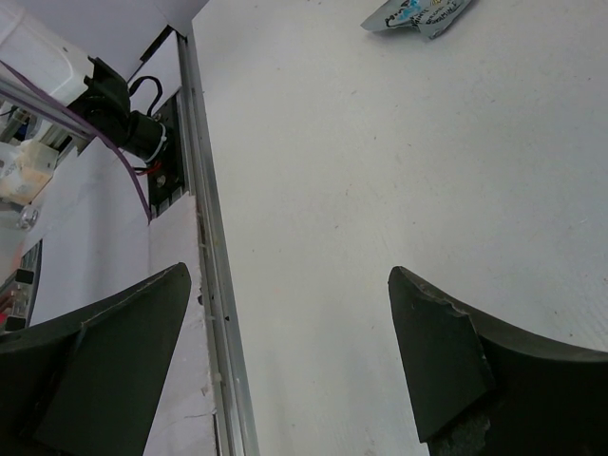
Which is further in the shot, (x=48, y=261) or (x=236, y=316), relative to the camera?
(x=48, y=261)

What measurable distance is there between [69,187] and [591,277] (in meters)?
0.95

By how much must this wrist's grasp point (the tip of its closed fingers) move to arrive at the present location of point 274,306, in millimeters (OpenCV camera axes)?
(-22, 52, 200)

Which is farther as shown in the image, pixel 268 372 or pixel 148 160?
pixel 148 160

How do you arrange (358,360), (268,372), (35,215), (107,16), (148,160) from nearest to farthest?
1. (358,360)
2. (268,372)
3. (148,160)
4. (107,16)
5. (35,215)

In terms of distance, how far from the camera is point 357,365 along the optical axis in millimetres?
281

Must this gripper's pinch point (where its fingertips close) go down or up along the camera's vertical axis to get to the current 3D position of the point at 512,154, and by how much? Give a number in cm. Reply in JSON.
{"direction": "up", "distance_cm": 7.3}

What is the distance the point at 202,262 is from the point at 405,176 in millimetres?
258

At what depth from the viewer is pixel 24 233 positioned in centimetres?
91.9

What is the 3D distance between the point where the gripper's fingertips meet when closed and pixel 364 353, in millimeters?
159

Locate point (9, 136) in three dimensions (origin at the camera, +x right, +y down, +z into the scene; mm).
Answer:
(-926, -306, 1153)

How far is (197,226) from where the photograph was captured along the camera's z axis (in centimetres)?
46.8

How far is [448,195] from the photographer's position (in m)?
0.28

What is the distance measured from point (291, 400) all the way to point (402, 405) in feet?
0.32

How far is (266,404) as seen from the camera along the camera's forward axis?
31.9 cm

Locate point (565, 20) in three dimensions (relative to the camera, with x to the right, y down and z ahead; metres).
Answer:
(0.192, -0.156, 0.270)

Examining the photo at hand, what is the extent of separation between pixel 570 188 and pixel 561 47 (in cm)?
11.2

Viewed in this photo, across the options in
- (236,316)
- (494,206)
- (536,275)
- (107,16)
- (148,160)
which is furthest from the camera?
(107,16)

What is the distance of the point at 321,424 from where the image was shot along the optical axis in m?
0.28

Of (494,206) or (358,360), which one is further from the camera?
(358,360)

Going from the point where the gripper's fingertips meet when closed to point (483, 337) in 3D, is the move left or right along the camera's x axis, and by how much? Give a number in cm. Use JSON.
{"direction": "right", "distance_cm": 4.4}

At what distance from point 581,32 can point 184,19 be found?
2.322ft

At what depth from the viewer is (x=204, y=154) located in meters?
0.52

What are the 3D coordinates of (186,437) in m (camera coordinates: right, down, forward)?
(-0.114, 0.198, 0.358)

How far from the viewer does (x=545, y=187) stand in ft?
0.79

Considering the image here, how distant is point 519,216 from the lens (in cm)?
24.6
